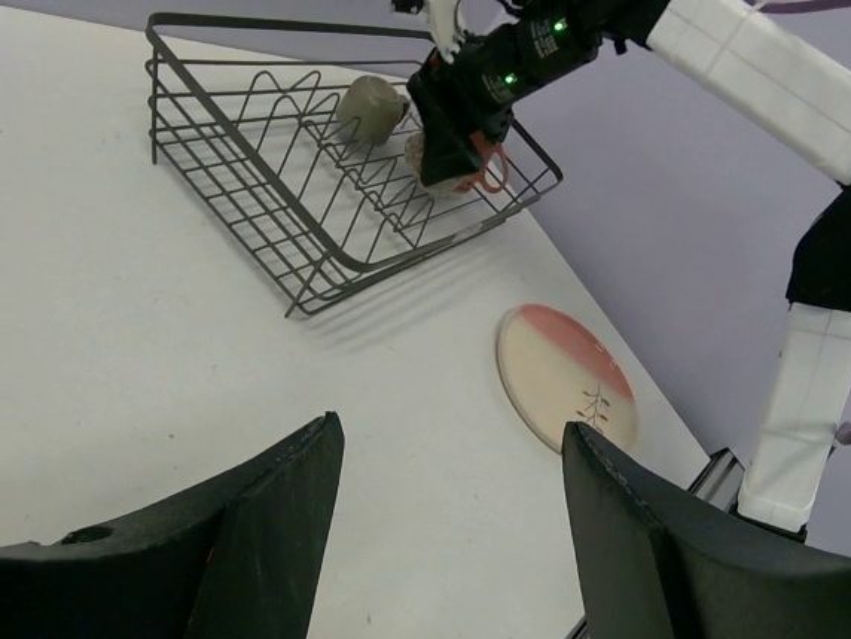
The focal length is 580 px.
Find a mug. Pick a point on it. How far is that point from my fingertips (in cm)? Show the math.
Where the fingertips would meet: pixel (450, 430), depth ≈ 14.9 cm
Mug: pixel (372, 107), depth ≈ 62.4 cm
Ahead = object depth - fingertip depth = 62.4 - 14.9 = 47.5 cm
Right of the fingertips ≈ -10.3 cm
Down from the fingertips ≈ -29.0 cm
Straight-line distance = √(ahead² + right² + down²) = √(47.5² + (-10.3)² + (-29.0)²) = 56.6 cm
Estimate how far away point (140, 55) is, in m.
0.55
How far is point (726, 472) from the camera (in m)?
0.79
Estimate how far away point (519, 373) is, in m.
0.63
